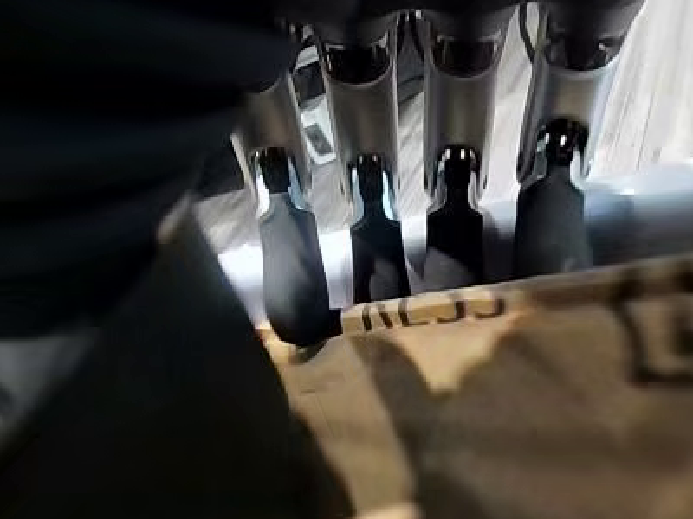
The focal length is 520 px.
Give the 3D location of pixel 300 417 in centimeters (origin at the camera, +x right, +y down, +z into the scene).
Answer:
(-0.7, 2.5, 8.4)

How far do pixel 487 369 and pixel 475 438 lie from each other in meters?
0.011

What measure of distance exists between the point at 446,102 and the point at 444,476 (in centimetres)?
7.9

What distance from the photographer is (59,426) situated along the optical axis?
0.051m

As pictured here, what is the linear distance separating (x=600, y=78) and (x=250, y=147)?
7.4 centimetres

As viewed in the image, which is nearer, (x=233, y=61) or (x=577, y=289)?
(x=233, y=61)

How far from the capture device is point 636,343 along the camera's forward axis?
70 millimetres

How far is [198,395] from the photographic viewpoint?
64 mm

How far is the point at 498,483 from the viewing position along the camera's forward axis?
6.4cm

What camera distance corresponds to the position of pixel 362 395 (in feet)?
0.270

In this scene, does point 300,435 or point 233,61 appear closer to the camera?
point 233,61

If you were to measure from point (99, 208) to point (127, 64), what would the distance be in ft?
0.051

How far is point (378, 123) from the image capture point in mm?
117

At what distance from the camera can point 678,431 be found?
0.060 metres

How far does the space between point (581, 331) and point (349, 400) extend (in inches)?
1.46

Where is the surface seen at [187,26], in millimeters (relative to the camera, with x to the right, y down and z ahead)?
(-13, -20, 46)

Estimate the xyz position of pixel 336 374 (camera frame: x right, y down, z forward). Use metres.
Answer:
(-0.001, 0.019, 0.087)

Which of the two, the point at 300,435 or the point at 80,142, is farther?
the point at 300,435

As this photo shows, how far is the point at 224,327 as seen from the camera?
70mm

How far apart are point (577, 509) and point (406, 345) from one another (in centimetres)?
3.6

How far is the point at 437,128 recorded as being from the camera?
122mm
